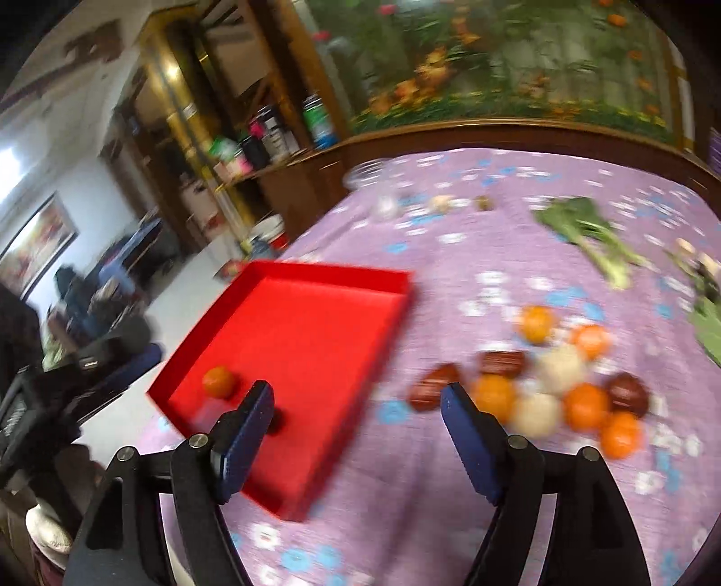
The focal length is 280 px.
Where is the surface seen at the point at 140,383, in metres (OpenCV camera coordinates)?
(-1.743, 0.582, 1.673)

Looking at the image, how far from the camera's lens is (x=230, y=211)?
191.7cm

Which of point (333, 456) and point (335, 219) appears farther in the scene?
point (335, 219)

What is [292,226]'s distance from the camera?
1755 mm

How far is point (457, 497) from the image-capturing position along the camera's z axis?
138 millimetres

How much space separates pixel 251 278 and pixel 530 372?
1.152 ft

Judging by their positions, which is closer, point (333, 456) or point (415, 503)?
point (415, 503)

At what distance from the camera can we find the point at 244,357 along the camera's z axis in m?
0.284

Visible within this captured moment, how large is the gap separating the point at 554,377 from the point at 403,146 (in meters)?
1.327

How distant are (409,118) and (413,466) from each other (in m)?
1.392

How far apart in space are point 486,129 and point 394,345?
3.891 ft

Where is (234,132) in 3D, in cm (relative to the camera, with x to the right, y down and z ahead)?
(-94.9, -138.3, 166.6)

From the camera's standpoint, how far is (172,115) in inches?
55.09

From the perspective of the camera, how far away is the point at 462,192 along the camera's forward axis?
40.6 cm

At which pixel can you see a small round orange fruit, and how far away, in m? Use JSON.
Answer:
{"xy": [219, 382], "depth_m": 0.239}

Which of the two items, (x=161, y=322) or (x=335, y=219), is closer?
(x=335, y=219)

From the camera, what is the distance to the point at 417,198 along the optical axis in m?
0.437

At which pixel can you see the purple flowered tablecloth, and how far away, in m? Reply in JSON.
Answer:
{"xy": [451, 496], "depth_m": 0.140}

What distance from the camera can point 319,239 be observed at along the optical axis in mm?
427
